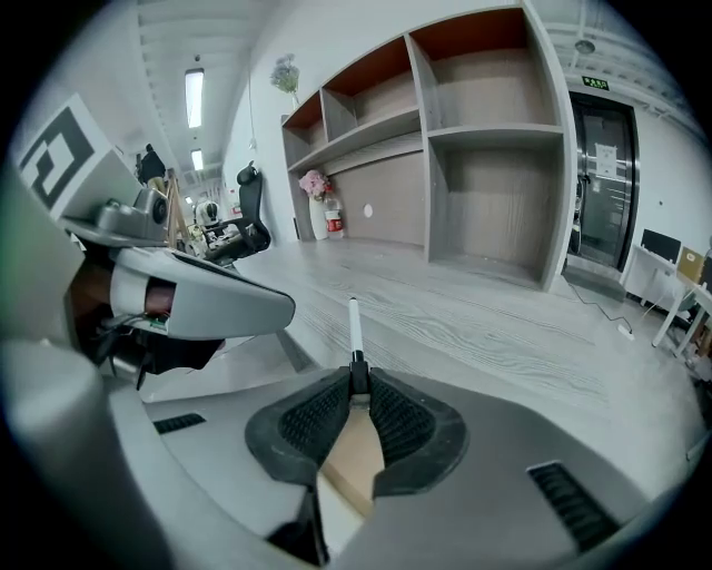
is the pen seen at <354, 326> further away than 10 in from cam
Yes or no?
No.
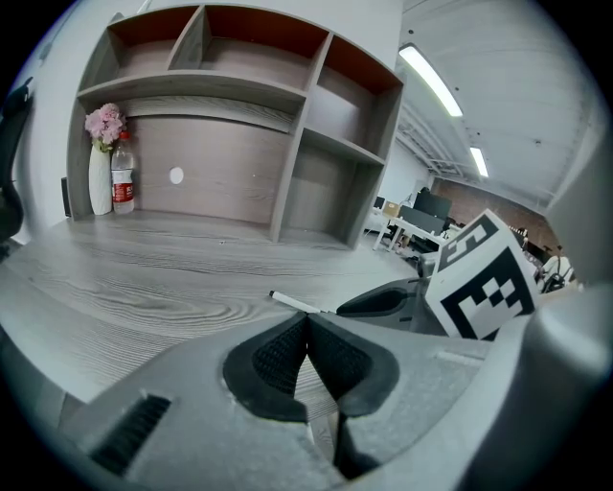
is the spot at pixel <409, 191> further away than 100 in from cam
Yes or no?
Yes.
